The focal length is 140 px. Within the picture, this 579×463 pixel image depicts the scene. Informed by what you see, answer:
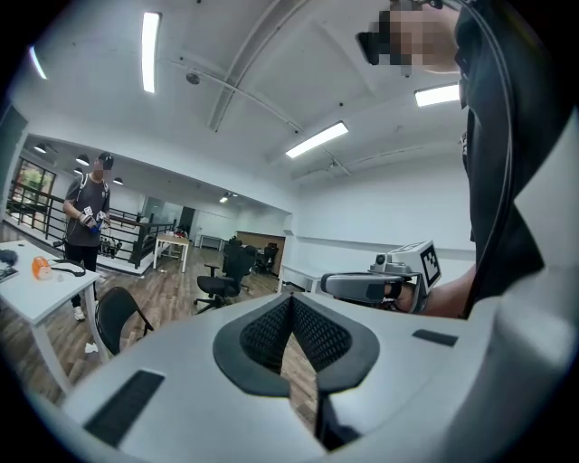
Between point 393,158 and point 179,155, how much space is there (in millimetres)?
4226

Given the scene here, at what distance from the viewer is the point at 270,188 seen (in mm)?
3536

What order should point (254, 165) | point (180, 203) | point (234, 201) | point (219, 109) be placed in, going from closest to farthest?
point (219, 109)
point (254, 165)
point (180, 203)
point (234, 201)

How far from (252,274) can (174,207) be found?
173.70 inches

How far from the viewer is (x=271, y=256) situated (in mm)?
4559

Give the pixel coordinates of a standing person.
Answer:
[85,227]

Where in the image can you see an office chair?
(222, 276)

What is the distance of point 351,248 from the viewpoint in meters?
2.710

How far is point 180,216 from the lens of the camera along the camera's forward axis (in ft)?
16.125

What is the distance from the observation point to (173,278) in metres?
2.224

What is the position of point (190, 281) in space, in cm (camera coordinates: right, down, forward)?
(-208.8, 113.5, 241.4)

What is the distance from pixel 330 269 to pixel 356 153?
2.562 m

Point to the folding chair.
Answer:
(118, 316)

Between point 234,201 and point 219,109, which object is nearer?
point 219,109

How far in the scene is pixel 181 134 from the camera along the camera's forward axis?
2.098m

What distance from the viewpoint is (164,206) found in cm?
453.2

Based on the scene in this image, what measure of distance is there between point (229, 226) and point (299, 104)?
16.553 feet

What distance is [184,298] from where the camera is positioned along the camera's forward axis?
5.655 feet

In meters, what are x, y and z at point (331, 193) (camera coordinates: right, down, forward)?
(1.048, -0.851, 3.263)

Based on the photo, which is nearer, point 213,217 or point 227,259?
point 227,259
